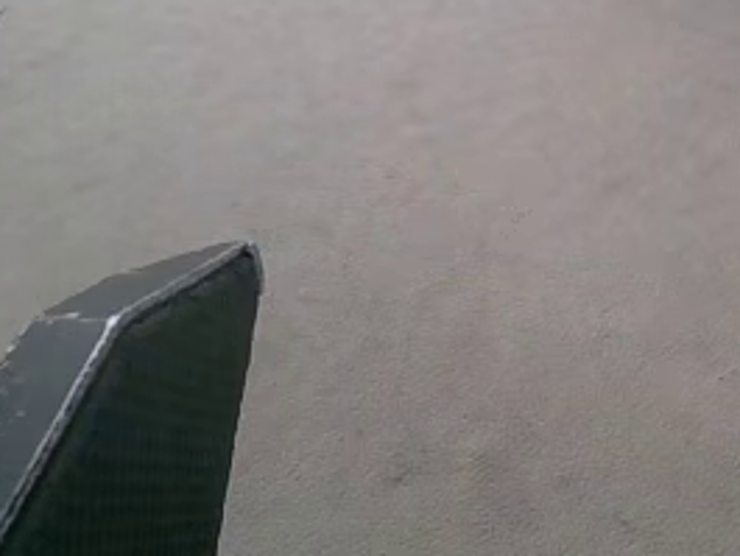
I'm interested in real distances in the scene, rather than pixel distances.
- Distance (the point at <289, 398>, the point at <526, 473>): 3.0 cm.
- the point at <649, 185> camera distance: 14.9 cm.
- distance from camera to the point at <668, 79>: 16.0 cm.
